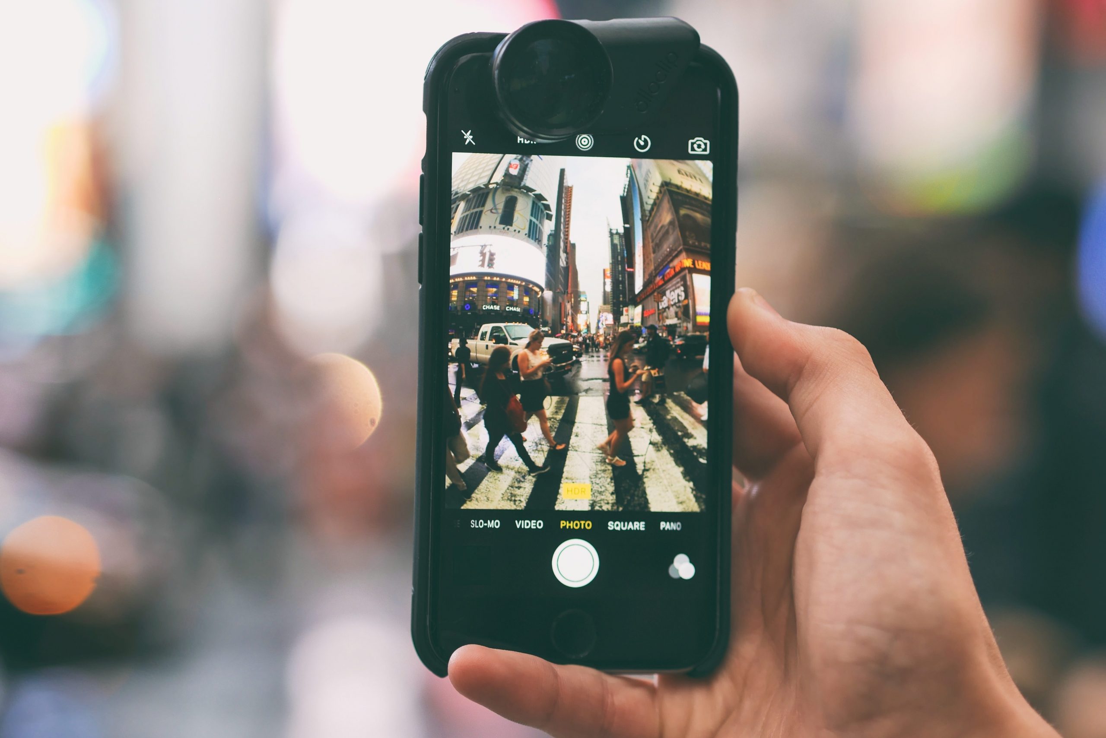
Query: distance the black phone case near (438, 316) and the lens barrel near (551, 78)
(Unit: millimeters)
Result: ~56 millimeters
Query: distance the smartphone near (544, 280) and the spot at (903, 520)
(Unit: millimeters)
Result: ~87 millimeters
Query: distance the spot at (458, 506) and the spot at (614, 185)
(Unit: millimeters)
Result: ~80 millimeters
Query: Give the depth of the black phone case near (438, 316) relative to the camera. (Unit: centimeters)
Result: ~17.6 centimeters
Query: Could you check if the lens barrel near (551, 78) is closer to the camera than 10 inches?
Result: yes
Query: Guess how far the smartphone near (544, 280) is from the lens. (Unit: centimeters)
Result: ~17.7 centimeters
